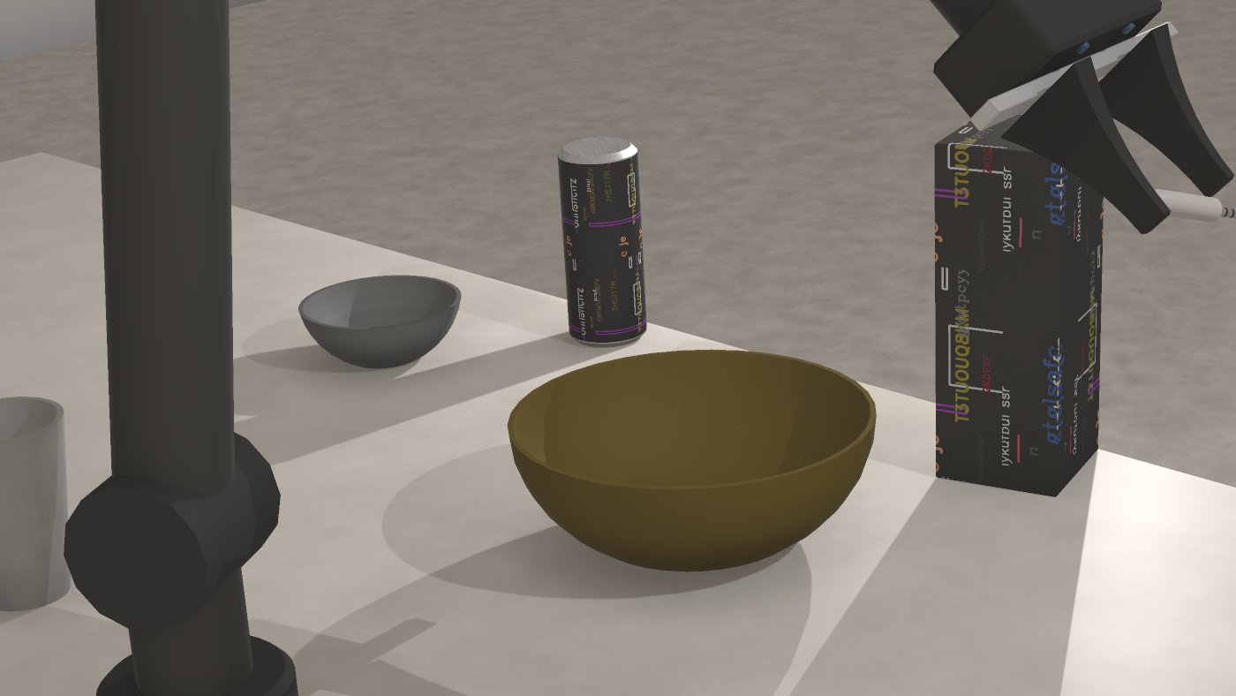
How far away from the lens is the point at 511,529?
1225 mm

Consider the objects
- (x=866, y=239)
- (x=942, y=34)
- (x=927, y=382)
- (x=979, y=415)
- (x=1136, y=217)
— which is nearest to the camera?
(x=1136, y=217)

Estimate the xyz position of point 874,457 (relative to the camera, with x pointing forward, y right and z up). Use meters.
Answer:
(1.290, 0.150, -0.064)

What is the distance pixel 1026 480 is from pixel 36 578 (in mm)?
539

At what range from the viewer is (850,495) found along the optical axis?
1243mm

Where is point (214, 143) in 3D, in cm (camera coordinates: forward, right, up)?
(90.5, -16.5, 8.4)

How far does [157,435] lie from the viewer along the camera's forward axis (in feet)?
3.085

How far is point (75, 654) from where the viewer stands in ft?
3.649

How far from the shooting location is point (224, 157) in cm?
91.5

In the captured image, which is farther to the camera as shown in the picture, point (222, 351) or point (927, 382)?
point (927, 382)

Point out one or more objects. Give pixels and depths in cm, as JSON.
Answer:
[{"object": "plug", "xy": [1194, 206], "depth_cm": 80.1}, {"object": "bowl", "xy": [379, 311], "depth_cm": 153.1}]

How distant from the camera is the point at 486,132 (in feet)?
16.443

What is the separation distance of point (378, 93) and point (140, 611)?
4.542 m

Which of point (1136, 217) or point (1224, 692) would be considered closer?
point (1136, 217)

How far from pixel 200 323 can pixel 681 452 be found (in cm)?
40.1

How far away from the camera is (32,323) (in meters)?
1.602

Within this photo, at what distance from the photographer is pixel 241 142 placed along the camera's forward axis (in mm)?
5043

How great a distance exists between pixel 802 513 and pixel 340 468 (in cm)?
33.0
